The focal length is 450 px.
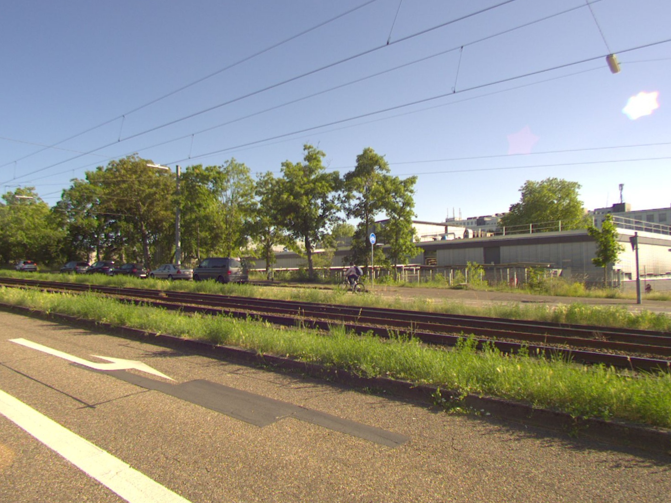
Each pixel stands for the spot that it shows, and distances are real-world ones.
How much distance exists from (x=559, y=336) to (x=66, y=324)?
36.8 ft

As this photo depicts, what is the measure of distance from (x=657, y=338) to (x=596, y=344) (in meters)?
1.69

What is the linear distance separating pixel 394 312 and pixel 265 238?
29513 mm

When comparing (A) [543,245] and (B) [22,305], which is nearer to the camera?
(B) [22,305]

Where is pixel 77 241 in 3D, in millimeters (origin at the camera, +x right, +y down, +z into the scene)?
(-36743, -1440, 62522)

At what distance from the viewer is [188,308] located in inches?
551

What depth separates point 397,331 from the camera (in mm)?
10299

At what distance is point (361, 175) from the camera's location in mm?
33984

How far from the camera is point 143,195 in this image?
4845cm

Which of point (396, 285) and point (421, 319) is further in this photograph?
point (396, 285)

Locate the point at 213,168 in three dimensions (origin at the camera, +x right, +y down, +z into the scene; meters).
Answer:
(-12.46, -8.24, 45.69)

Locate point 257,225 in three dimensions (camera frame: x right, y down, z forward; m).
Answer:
(-7.30, -2.36, 42.04)

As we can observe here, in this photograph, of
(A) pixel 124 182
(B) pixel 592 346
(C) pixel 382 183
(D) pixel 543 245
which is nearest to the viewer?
(B) pixel 592 346

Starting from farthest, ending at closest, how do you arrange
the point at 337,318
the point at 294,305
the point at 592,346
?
1. the point at 294,305
2. the point at 337,318
3. the point at 592,346

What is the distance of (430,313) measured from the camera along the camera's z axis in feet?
43.6

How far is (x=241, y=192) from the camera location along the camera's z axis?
153ft

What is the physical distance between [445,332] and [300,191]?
2282cm

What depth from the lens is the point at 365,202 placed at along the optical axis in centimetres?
3548

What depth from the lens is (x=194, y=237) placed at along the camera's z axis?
175 ft

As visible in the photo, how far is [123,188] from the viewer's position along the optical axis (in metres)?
44.5

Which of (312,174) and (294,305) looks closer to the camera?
(294,305)

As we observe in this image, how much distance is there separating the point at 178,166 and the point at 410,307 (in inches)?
1508

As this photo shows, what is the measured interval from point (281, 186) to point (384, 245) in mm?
8725
